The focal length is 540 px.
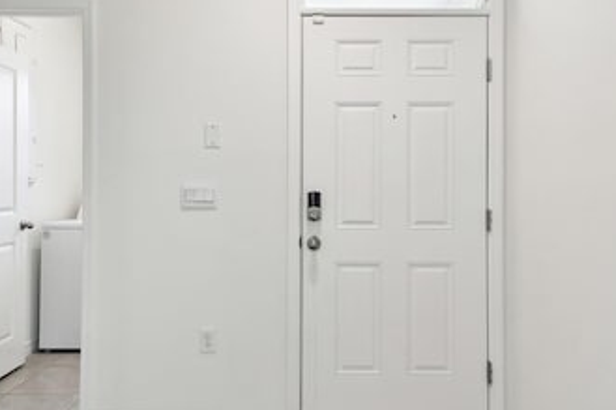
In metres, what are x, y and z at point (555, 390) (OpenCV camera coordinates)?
(0.94, 0.70, 2.07)

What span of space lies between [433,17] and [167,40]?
127 centimetres

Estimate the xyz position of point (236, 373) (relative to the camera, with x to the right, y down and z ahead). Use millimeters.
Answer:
(-337, 797, 2589)

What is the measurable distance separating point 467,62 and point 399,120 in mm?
421

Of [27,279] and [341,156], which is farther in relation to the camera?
[27,279]

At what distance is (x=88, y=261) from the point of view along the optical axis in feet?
8.43

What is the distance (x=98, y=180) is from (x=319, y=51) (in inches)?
48.0

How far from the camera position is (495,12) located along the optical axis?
2.49m

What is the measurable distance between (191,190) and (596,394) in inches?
71.9

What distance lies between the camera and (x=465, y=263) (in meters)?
2.56

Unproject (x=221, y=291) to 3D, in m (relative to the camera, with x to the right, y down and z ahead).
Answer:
(-0.41, 0.41, 2.58)

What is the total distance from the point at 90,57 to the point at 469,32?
1.80m

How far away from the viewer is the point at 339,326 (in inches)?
102

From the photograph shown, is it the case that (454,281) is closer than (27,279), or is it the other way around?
(454,281)

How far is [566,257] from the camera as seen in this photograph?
6.45 ft

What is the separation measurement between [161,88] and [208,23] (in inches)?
15.2

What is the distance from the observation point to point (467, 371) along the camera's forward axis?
2569mm

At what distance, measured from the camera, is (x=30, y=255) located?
3.75m

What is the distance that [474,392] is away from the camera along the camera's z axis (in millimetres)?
2573

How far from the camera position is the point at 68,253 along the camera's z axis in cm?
377

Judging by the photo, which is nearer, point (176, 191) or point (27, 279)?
point (176, 191)
